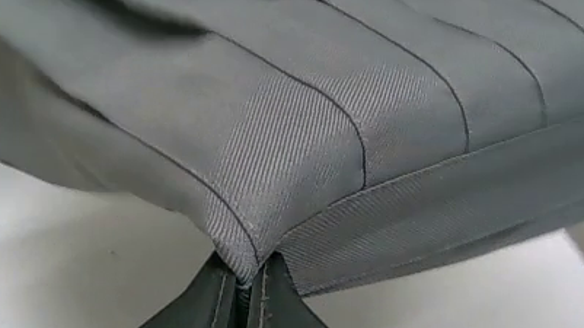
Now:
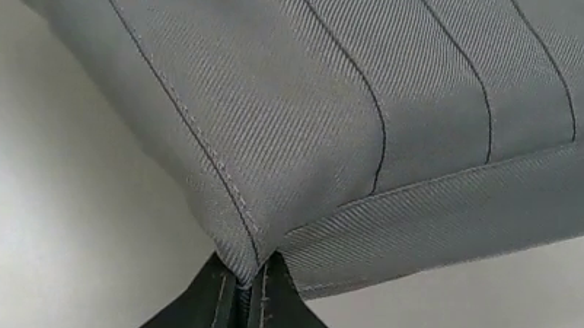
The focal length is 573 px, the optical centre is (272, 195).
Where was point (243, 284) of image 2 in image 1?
on the gripper
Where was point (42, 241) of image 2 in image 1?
out of view
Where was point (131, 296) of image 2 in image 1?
out of view
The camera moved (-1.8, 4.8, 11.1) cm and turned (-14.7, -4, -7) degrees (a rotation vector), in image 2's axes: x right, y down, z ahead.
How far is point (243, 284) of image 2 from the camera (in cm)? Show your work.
Same point in image 1: it moves with the camera, so can't triangulate
Estimated depth: about 12.6 cm
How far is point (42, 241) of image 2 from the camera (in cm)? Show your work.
Same point in image 1: out of view, so can't triangulate
Estimated depth: about 41.5 cm
